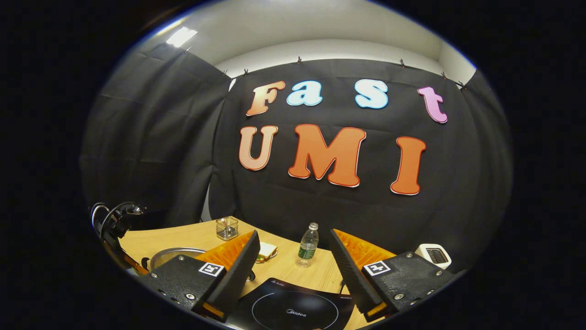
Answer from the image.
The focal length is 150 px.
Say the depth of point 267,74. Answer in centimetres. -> 87.1
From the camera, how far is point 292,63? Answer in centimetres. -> 79.8
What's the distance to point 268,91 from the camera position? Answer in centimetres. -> 81.9
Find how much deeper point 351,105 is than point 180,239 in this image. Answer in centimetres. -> 19.2
